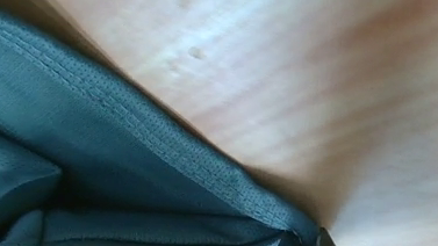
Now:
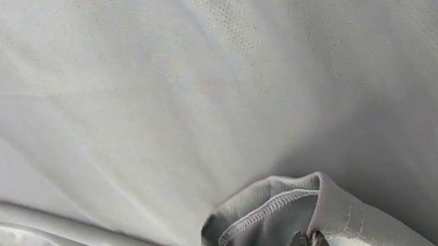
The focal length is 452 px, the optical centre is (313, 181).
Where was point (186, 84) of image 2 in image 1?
out of view
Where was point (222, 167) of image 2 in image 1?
out of view
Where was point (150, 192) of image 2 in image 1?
out of view
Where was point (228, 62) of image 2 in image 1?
out of view
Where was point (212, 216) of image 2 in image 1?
out of view
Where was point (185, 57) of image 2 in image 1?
out of view
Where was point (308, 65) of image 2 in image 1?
out of view
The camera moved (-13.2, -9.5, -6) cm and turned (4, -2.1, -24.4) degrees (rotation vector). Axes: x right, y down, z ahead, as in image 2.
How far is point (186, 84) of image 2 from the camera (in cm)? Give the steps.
In image 1: out of view, so can't triangulate
Depth: about 20.4 cm
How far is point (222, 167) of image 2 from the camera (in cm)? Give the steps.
In image 1: out of view, so can't triangulate
Depth: about 22.5 cm
